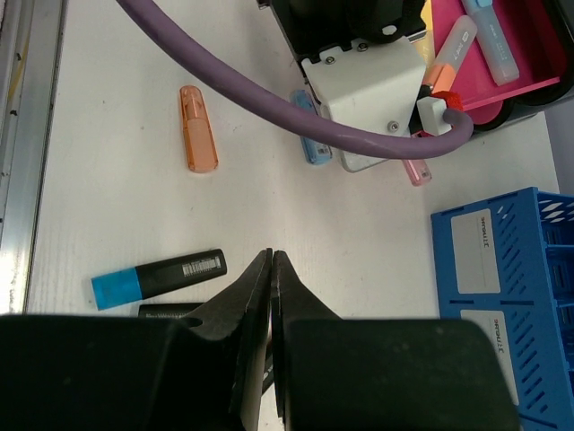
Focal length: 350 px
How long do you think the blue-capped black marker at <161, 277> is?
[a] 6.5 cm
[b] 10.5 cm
[b]
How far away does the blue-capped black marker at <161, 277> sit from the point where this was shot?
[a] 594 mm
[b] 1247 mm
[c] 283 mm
[c]
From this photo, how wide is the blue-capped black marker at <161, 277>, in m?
0.027 m
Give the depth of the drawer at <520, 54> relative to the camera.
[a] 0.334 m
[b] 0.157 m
[a]
